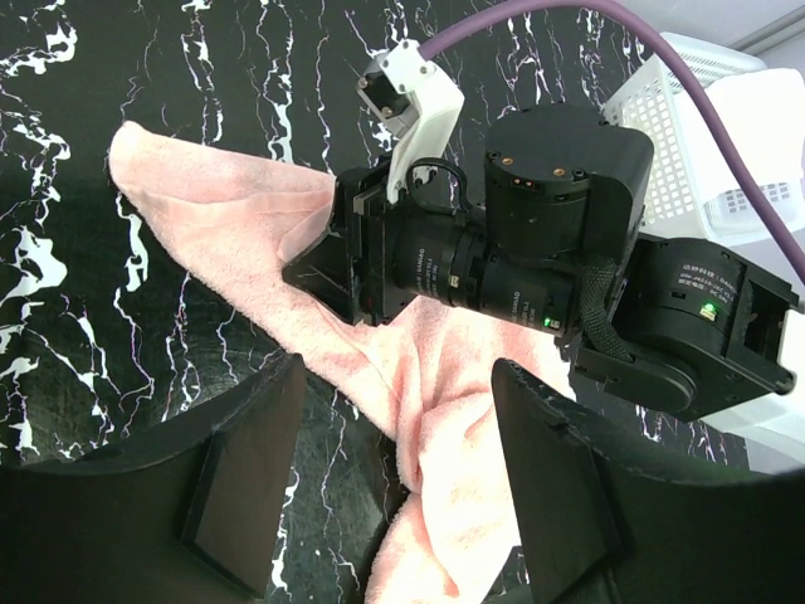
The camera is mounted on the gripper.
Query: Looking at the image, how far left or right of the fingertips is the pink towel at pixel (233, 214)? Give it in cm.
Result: Left 12.3cm
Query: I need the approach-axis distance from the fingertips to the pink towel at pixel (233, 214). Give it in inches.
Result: 7.7in
